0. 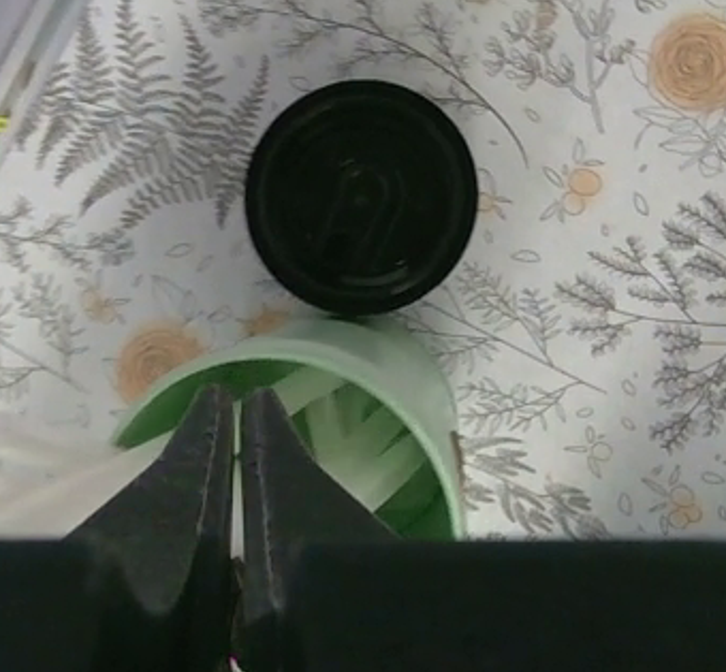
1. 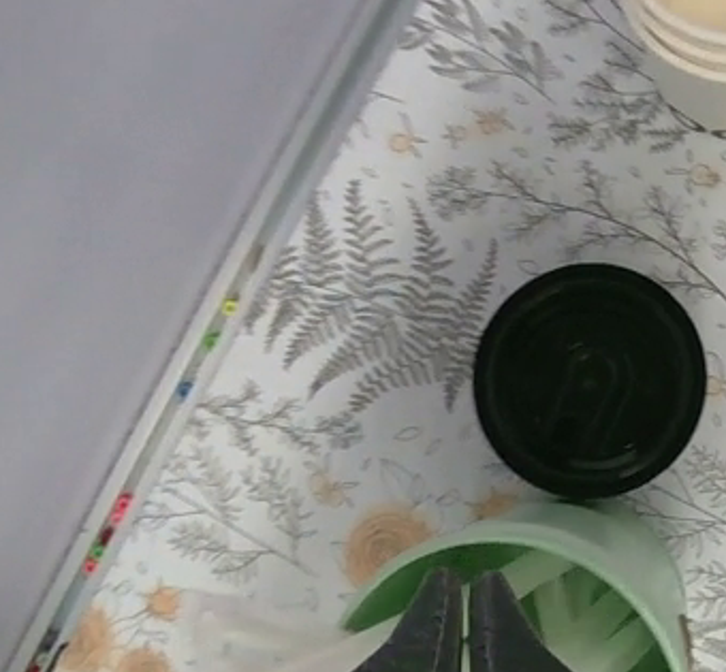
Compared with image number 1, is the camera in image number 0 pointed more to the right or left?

right

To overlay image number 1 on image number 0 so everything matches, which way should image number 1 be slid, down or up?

up

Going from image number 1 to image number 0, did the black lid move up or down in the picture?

up

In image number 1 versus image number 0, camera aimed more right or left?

left

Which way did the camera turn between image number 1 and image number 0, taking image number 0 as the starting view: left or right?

left

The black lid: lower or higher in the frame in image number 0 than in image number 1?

higher

